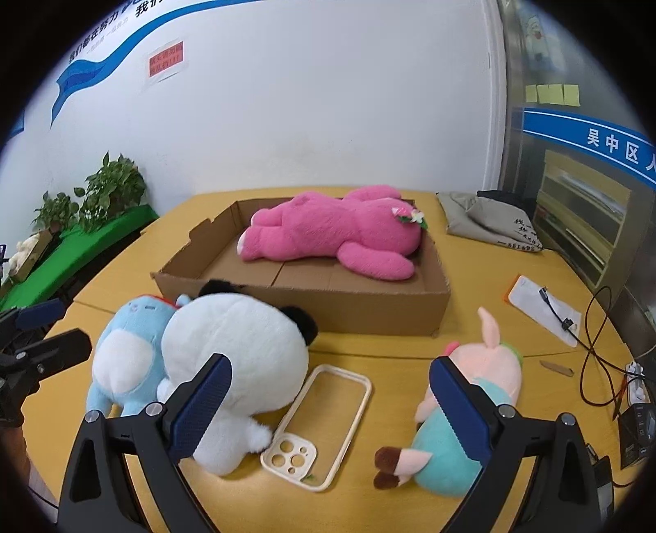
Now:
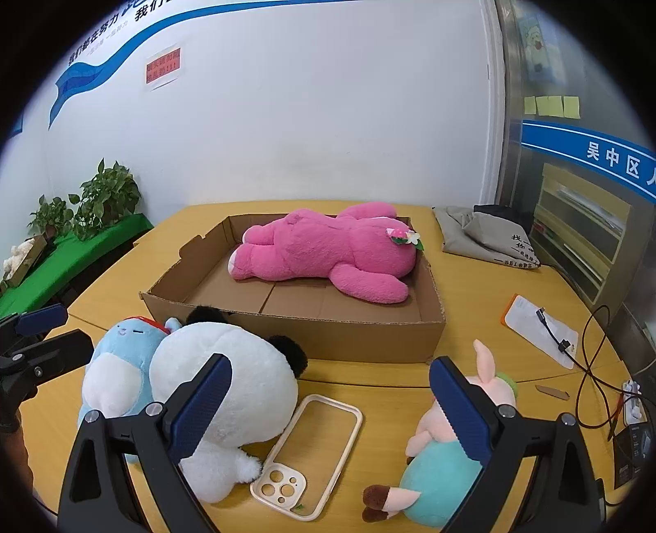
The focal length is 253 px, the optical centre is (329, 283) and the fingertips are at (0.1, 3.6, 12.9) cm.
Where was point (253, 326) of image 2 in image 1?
[264, 296]
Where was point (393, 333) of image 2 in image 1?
[400, 303]
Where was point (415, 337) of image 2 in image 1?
[421, 308]
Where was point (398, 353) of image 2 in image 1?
[405, 324]
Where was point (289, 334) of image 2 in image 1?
[299, 304]
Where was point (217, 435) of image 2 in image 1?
[229, 400]
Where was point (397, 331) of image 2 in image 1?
[403, 302]
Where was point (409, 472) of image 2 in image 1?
[419, 436]
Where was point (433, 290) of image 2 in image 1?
[437, 265]
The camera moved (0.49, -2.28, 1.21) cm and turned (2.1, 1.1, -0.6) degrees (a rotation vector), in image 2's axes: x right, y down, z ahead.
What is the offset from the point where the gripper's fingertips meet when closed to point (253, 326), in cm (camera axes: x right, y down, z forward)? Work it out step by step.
In image 1: (264, 296)
Lens distortion: too large to triangulate
Depth ~ 30.9 cm
Right of the camera ~ -9.6 cm
Down from the camera ~ 5.5 cm
Offset = (right, down, depth) - fingertips = (-9.6, 5.5, 30.9) - (0.1, 3.6, 12.9) = (-9.7, 1.9, 18.0) cm
Would the fingertips close on that exact spot? no
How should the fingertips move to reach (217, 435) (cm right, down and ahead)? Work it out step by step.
In image 1: (229, 400)
Lens distortion: too large to triangulate
Depth ~ 17.6 cm
Right of the camera ~ -9.7 cm
Down from the camera ~ 13.3 cm
Offset = (right, down, depth) - fingertips = (-9.7, 13.3, 17.6) - (0.1, 3.6, 12.9) = (-9.8, 9.7, 4.7) cm
Would the fingertips close on that exact spot? no
